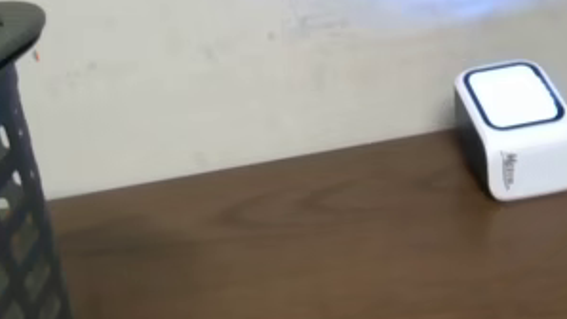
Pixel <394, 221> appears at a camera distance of 56.9cm.
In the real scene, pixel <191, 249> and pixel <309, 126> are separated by 20.2cm, point to point.
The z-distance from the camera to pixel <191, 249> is 57.5cm.
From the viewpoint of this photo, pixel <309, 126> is 69.0cm away.
